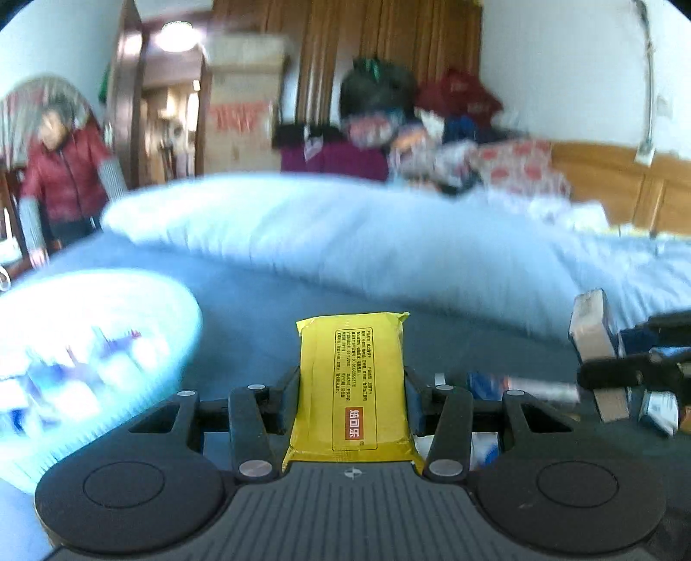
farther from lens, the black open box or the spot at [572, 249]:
Not visible
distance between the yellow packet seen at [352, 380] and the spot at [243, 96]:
1.830 metres
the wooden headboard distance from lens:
0.929 metres
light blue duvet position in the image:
[346, 233]
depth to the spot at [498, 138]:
1.365 metres
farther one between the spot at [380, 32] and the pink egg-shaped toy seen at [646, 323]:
No pink egg-shaped toy in view
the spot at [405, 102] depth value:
1.553 metres
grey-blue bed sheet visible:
Yes
